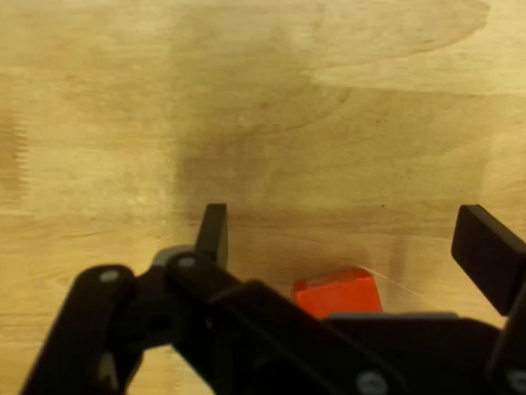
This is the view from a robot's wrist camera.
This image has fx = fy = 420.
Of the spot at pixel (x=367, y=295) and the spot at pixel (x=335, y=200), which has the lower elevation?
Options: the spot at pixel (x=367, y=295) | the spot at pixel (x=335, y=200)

the spot at pixel (x=335, y=200)

